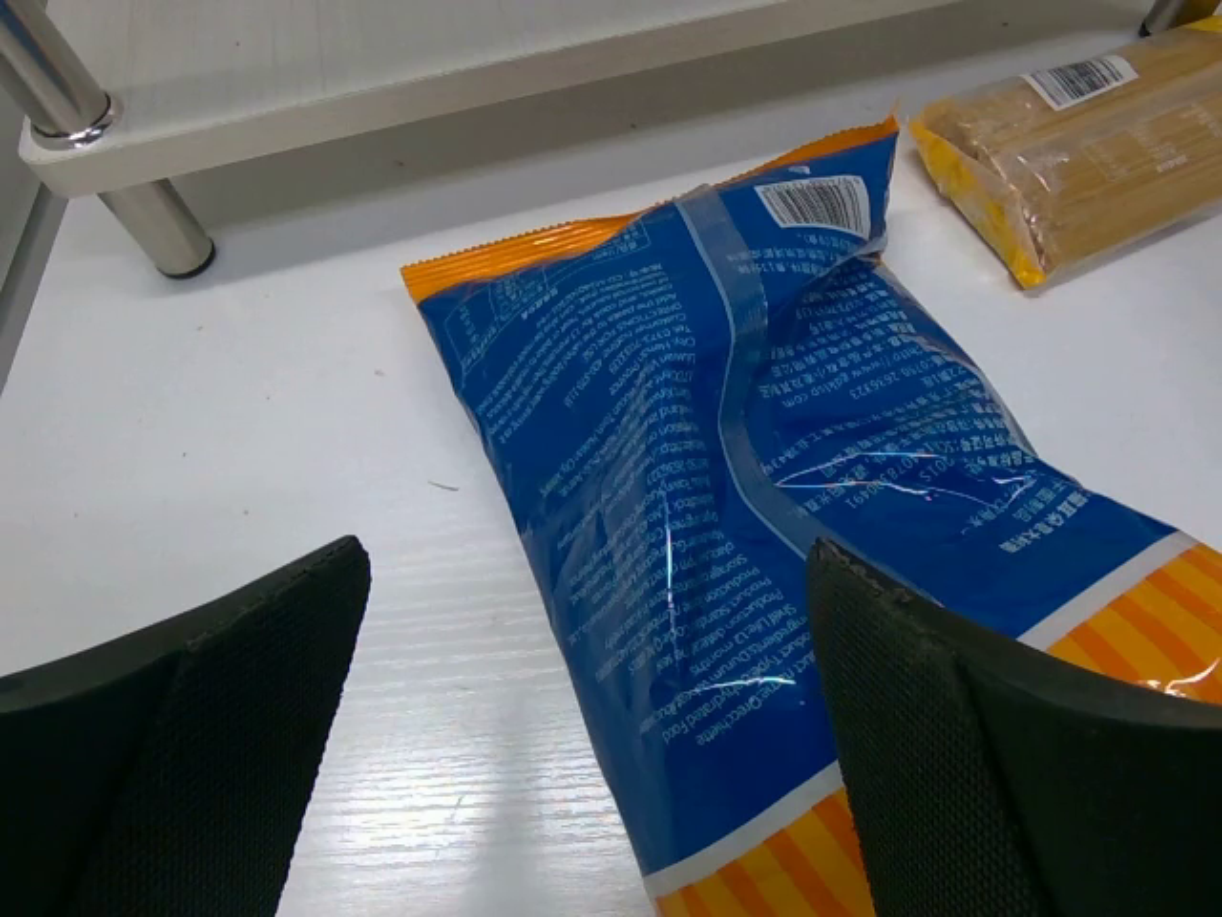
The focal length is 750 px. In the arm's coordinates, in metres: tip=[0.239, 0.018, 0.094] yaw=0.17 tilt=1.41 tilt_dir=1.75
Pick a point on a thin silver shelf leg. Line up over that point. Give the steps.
Thin silver shelf leg: pixel (69, 109)
Going straight down, the gripper lands at: (598, 625)
Gap right in the image ≈ -0.176 m
Gap up in the image ≈ 0.164 m
Image right, in the arm's axes = (cos(yaw), sin(yaw)) = (cos(0.17), sin(0.17)) = (0.986, 0.169)
Image up, in the arm's axes = (-sin(yaw), cos(yaw)) = (-0.169, 0.986)
Move = gap right × image right + gap up × image up = -0.176 × (0.986, 0.169) + 0.164 × (-0.169, 0.986) = (-0.201, 0.132) m
Target = tip + move = (0.239, 0.018) + (-0.201, 0.132) = (0.038, 0.150) m
Distance to move = √((-0.201)² + 0.132²) = 0.240 m
Lined up already (within 0.02 m)? 0.240 ≥ 0.02, so no
